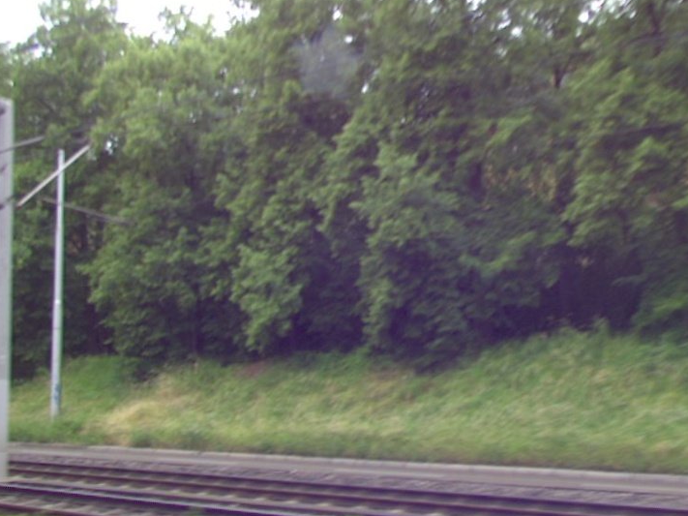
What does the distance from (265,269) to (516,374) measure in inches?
363

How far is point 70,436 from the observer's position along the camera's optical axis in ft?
115

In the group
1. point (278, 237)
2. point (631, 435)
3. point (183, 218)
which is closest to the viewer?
point (631, 435)

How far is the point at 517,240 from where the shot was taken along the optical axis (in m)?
29.5

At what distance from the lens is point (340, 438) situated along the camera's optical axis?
27.0 m

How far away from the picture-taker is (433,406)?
2759 cm

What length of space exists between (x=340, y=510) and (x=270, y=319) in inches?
760

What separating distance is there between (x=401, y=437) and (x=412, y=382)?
3.65 m

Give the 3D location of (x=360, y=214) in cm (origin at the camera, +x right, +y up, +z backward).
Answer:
(63, 148, -3489)

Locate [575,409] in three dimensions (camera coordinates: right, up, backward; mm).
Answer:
(5983, -3765, -24383)

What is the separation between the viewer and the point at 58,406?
3718 centimetres

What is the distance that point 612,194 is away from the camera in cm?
2600

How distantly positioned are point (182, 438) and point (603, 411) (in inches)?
545

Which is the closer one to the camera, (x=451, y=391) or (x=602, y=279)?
(x=451, y=391)

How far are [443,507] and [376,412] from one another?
1613cm

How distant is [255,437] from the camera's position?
28.9 meters

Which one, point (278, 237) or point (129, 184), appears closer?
point (278, 237)

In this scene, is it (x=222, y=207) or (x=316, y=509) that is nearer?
(x=316, y=509)

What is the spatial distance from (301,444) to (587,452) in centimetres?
887

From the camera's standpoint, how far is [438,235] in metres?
28.9

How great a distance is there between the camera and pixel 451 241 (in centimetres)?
2906

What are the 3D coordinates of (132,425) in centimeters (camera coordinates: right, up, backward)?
(-743, -576, -3417)

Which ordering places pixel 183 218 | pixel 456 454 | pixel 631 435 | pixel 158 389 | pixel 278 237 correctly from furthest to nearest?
pixel 183 218 → pixel 158 389 → pixel 278 237 → pixel 456 454 → pixel 631 435
